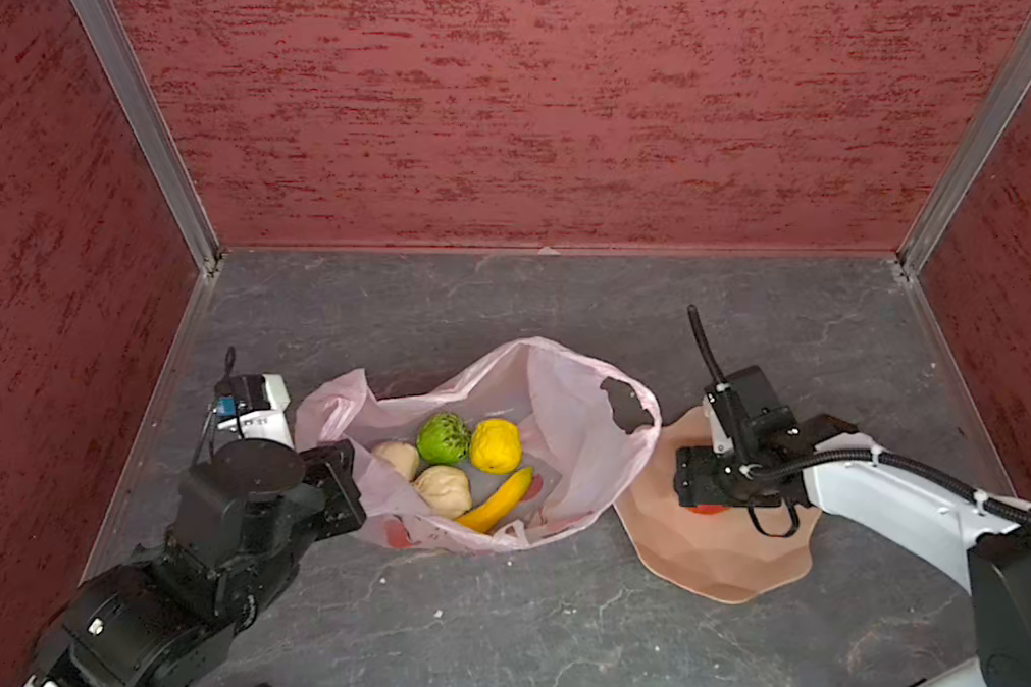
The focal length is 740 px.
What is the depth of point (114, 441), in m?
1.013
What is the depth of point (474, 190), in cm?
117.0
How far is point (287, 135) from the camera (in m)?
1.095
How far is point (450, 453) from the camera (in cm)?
94.3
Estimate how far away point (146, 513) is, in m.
0.943
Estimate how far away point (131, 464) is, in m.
1.041
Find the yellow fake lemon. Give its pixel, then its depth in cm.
(496, 443), 94.5 cm
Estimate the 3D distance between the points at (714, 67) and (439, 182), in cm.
44.2
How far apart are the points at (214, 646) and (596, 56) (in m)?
0.820
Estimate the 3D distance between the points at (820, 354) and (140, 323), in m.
1.009
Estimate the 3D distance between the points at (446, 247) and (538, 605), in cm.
63.5
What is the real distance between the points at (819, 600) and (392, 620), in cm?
50.8
